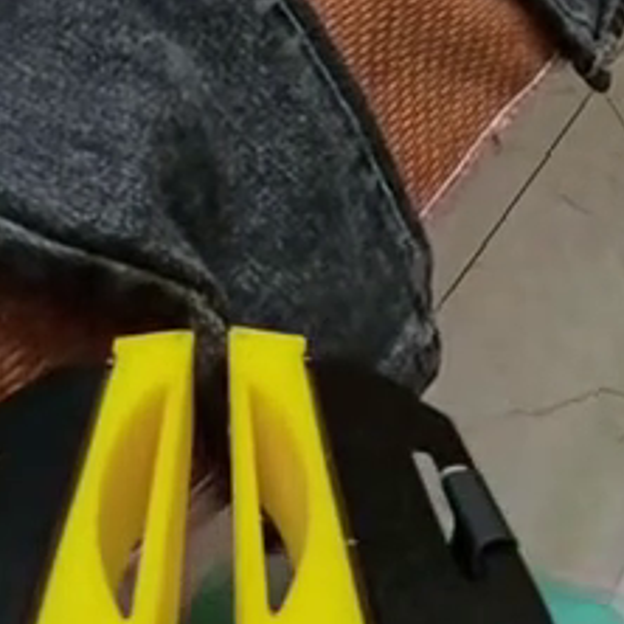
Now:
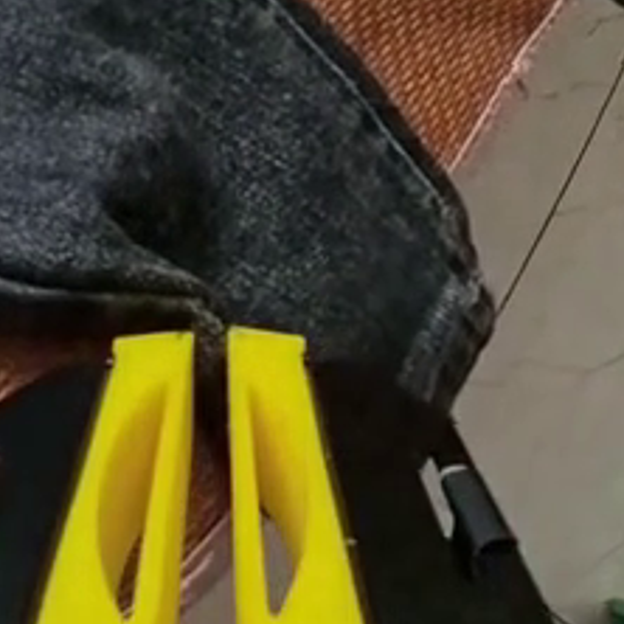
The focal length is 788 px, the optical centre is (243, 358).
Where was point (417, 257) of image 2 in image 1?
[389, 290]
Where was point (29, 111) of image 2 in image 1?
[68, 71]
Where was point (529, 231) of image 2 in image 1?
[447, 281]
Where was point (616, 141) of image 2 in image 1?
[541, 209]
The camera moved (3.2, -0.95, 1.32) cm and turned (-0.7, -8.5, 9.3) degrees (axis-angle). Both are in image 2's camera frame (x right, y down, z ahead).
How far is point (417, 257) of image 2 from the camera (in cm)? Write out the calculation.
Same point in image 1: (389, 290)
Lens distortion: small
Corrected for the turn = (389, 290) rotated by (0.7, 8.5, -9.3) degrees = (500, 244)
Disparity in x = 500 - 417 = 83 px
Pixels from centre = 500 - 243 = 257 px
Depth = (focal length * move right - pixels from centre * move ahead) / disparity = (788 * 3.2 - 257 * 1.32) / 83 = (2521.6 - 339.24) / 83 = 2182.36 / 83 = 26.3 cm
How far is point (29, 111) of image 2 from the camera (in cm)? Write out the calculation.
Same point in image 1: (68, 71)
Lens distortion: too large to triangulate
Depth ≈ 22.2 cm
